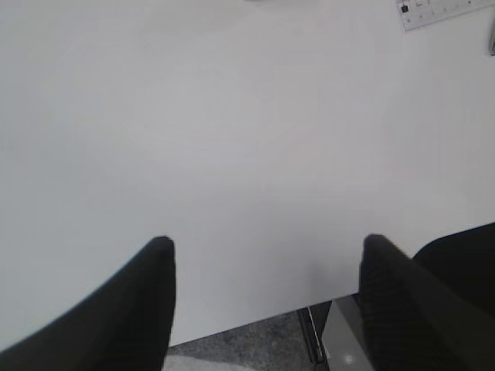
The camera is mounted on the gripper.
For the fingers to line up with the ruler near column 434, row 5, the hand should shift fourteen centimetres to the right.
To be level with the ruler, the gripper must still advance twenty-nine centimetres.
